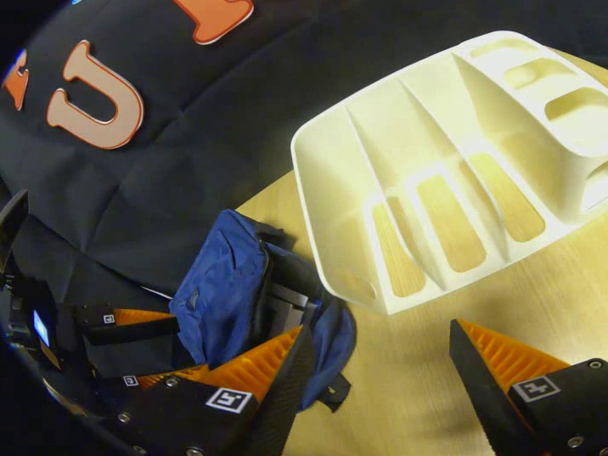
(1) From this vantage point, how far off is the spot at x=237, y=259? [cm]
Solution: around 39.4cm
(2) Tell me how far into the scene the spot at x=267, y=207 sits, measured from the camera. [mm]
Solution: around 645mm
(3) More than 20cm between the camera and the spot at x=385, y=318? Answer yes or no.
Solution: yes
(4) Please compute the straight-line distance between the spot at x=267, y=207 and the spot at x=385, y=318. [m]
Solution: around 0.405m
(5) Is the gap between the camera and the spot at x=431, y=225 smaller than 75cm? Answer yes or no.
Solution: yes
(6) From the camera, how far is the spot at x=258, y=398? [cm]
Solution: around 8.5cm
